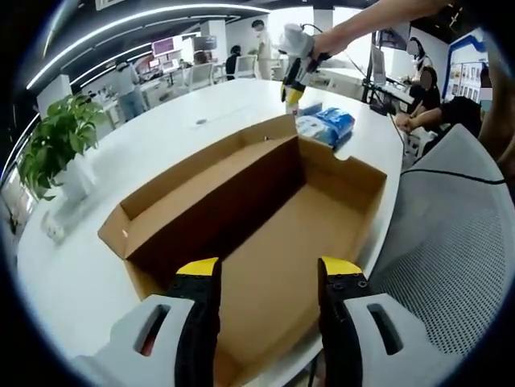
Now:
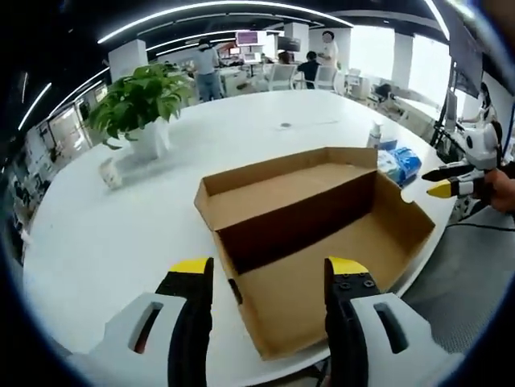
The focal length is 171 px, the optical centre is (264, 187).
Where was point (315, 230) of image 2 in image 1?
[244, 223]
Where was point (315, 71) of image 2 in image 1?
[234, 63]
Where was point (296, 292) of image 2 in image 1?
[245, 298]
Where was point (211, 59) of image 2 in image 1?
[129, 77]
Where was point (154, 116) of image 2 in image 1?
[72, 153]
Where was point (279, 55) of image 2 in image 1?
[195, 56]
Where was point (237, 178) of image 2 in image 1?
[152, 191]
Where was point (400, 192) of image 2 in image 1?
[332, 152]
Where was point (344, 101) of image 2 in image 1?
[263, 83]
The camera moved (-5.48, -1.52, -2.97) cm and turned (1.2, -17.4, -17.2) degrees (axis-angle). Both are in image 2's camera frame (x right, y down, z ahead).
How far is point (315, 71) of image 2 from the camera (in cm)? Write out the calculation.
In image 1: (234, 63)
Lens distortion: too large to triangulate
Depth ≈ 265.6 cm
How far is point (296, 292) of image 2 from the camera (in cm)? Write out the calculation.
In image 1: (245, 298)
Lens distortion: too large to triangulate
Depth ≈ 20.5 cm
